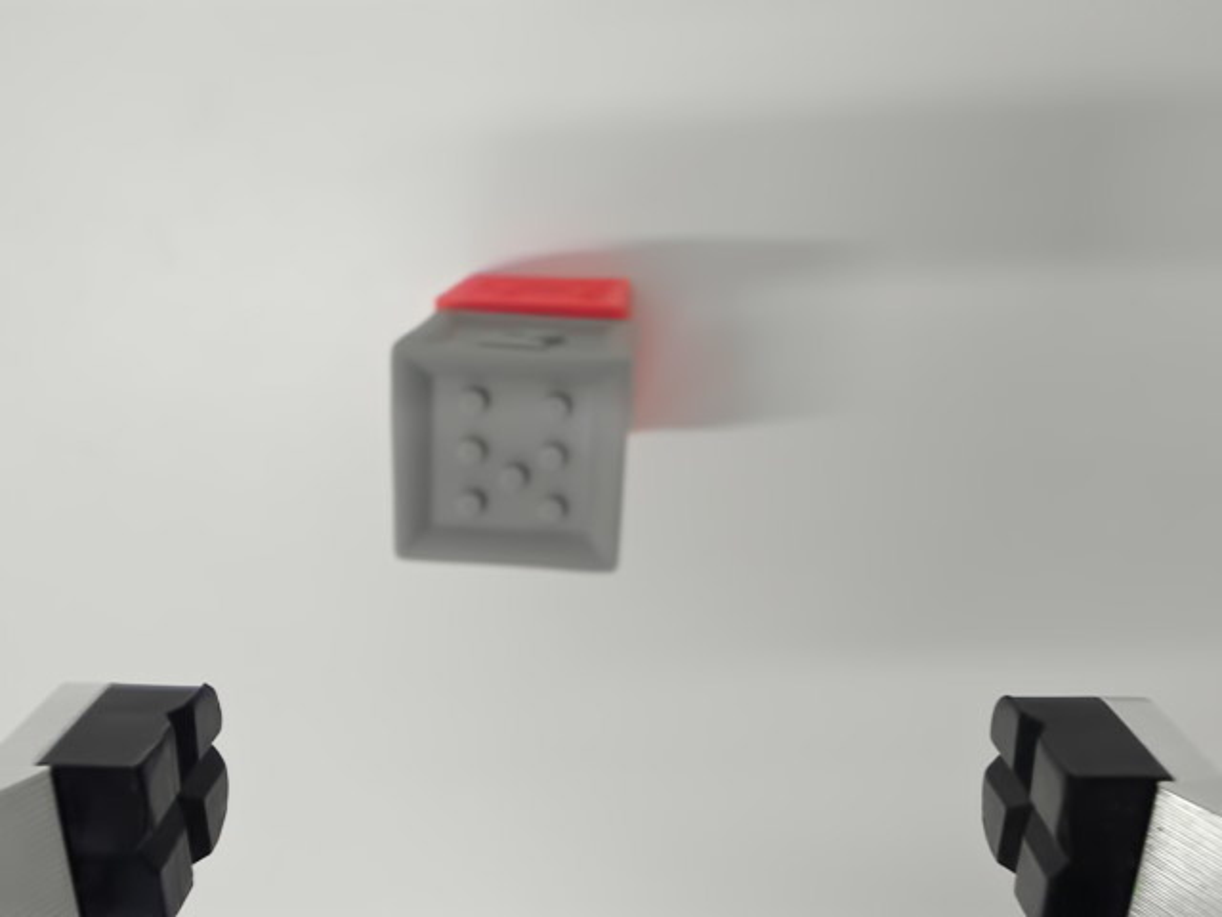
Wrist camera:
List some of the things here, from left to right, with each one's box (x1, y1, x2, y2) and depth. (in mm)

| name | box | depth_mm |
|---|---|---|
| gray plastic block | [391, 311, 632, 569] | 234 |
| red plastic block | [437, 275, 632, 321] | 308 |

